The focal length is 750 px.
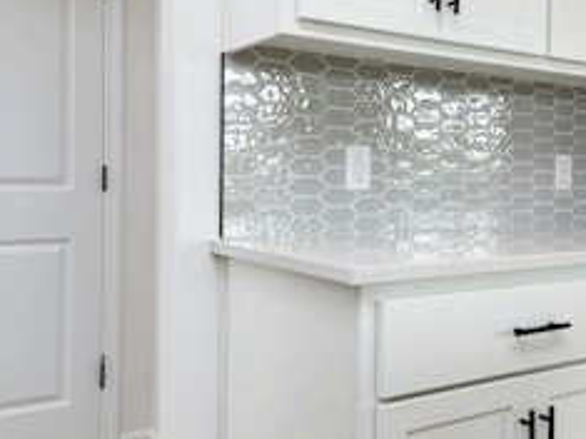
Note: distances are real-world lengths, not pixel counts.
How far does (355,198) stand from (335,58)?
372mm

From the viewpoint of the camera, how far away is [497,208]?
224 cm

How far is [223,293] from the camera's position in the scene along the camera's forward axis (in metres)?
1.87

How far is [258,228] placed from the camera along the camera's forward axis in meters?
1.90

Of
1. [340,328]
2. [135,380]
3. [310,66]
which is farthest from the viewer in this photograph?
[135,380]

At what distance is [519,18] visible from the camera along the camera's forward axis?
184 cm

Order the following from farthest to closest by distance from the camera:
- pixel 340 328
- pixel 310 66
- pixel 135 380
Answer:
pixel 135 380
pixel 310 66
pixel 340 328

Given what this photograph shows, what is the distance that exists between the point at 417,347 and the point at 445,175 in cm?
87

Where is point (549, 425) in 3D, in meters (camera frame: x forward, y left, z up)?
(1.51, -0.53, -0.42)

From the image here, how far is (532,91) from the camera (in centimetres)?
229

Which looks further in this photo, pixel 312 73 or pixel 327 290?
pixel 312 73

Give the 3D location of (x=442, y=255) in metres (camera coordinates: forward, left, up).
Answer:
(1.53, -0.31, -0.07)

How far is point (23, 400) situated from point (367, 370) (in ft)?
6.67

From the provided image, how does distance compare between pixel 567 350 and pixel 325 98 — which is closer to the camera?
pixel 567 350

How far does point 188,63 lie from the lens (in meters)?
1.82

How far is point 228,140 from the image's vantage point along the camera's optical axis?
1860mm

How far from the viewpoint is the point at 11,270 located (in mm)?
2954

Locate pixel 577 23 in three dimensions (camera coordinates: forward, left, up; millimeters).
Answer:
(1935, -776, 534)

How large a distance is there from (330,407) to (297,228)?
2.01 ft

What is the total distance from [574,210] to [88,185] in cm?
183

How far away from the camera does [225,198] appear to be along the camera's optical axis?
1.87 metres

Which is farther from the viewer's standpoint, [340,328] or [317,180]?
[317,180]

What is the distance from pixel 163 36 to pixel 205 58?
0.11 metres
